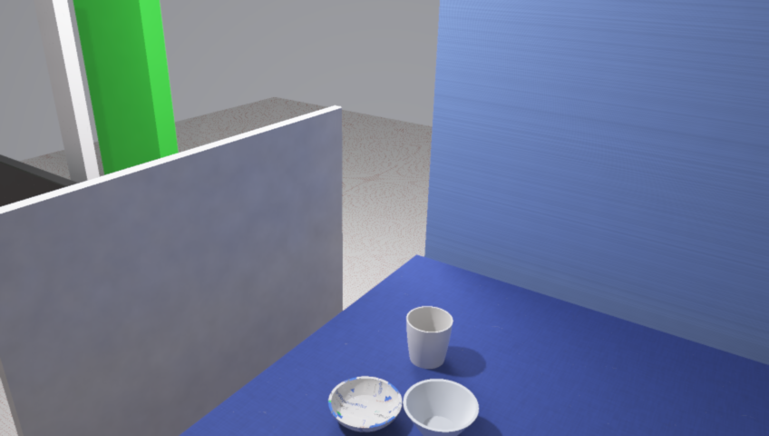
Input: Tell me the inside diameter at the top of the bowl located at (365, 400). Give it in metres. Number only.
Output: 0.10
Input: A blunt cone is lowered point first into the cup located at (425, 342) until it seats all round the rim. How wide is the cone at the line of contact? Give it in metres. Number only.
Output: 0.07
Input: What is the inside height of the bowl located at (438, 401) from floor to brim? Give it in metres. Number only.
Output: 0.04
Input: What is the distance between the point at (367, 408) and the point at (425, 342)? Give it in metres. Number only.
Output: 0.14
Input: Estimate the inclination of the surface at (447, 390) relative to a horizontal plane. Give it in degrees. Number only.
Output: 61
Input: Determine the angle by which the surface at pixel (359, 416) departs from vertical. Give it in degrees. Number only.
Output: 90
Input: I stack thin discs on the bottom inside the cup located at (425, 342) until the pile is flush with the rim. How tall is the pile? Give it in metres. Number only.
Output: 0.07
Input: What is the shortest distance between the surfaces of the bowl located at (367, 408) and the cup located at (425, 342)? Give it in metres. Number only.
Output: 0.08
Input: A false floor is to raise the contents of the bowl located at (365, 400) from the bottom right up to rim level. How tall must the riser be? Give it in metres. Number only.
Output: 0.02
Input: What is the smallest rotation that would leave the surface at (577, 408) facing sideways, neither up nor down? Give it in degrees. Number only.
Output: 90
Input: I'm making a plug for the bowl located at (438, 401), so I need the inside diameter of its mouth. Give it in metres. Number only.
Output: 0.10
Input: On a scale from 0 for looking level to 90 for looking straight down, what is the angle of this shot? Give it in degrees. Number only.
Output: 24
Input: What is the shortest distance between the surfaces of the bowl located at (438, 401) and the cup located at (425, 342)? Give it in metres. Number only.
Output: 0.08
